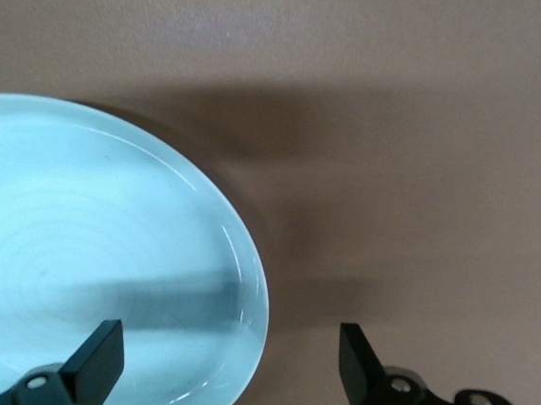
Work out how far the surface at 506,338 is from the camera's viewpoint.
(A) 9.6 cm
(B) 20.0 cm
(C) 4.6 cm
B
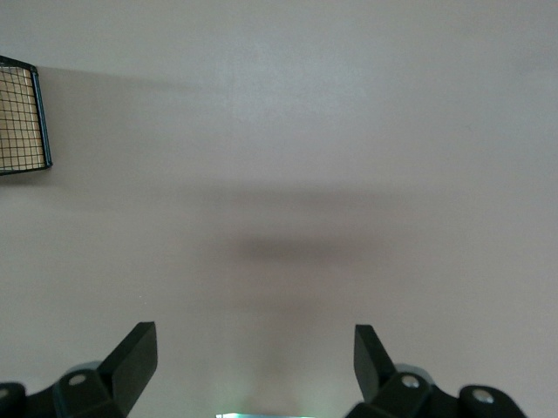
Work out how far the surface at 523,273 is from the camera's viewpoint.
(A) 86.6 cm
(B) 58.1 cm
B
